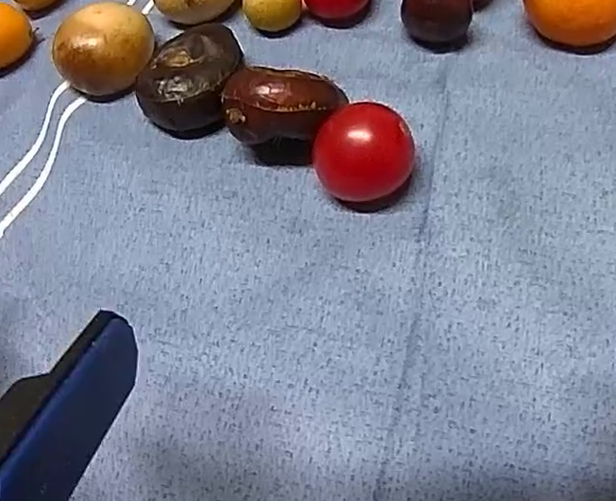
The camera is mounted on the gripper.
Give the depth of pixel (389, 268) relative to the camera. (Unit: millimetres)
171
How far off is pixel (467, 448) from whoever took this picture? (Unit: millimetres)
139
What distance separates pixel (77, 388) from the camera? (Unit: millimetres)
90
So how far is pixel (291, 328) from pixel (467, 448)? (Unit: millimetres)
59
